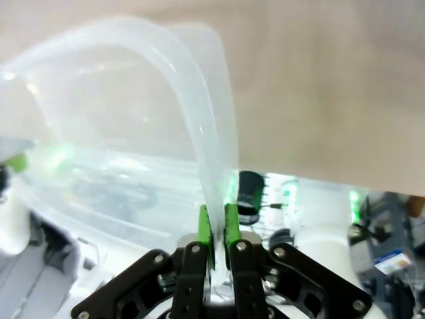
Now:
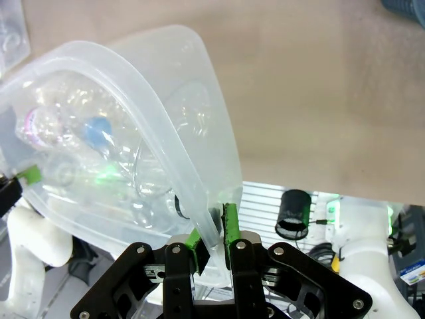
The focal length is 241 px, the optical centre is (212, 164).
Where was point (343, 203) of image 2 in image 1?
[299, 186]
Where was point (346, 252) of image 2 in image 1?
[300, 239]
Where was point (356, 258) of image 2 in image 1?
[310, 246]
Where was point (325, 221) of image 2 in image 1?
[280, 205]
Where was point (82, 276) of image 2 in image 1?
[57, 265]
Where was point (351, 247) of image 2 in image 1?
[306, 234]
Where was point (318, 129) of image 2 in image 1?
[253, 100]
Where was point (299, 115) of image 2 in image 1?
[231, 85]
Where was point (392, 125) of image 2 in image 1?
[342, 96]
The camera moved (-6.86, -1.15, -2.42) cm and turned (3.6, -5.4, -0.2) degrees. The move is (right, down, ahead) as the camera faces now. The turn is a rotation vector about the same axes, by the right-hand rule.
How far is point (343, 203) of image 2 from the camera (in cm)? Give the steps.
Match in image 1: (299, 186)
Lens distortion: too large to triangulate
Estimated depth: about 49.2 cm
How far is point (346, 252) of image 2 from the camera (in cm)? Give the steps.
Match in image 1: (300, 239)
Lens distortion: too large to triangulate
Estimated depth: about 40.1 cm
